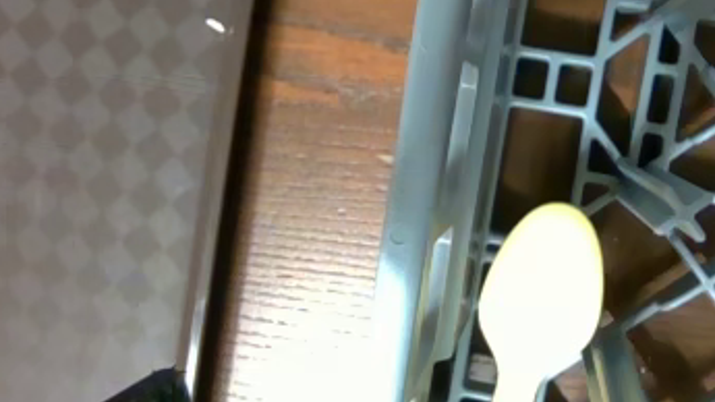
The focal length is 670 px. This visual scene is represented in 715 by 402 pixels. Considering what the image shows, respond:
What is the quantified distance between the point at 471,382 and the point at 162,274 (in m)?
0.121

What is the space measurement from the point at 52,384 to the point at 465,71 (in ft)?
0.716

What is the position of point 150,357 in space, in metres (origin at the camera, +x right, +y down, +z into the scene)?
(-0.076, 0.059, 0.270)

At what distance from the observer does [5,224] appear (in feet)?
0.916

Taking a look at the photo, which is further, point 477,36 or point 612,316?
point 612,316

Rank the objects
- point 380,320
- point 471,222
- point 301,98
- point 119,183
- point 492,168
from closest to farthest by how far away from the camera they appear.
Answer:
point 380,320, point 471,222, point 492,168, point 301,98, point 119,183

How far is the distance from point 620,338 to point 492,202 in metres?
0.058

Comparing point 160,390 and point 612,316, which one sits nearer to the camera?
point 160,390

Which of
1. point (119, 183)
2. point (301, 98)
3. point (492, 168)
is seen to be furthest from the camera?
point (119, 183)

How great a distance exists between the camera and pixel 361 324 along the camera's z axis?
9.75 inches

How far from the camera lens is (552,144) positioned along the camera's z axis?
21.8cm

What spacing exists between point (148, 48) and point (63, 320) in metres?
0.109

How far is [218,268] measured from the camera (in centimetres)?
26.0

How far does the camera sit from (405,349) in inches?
5.51

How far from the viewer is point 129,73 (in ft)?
0.843

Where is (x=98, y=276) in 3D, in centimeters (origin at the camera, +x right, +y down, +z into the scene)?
(-9.5, 2.8, 27.1)

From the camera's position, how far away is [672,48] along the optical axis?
0.193 m

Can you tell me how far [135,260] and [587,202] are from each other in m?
0.166

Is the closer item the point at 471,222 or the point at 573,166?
the point at 471,222

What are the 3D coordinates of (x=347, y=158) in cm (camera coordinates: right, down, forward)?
(-0.3, -1.5, 24.2)

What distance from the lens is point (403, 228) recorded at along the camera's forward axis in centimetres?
13.5

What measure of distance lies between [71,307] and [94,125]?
0.070 metres

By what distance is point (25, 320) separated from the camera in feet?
0.925
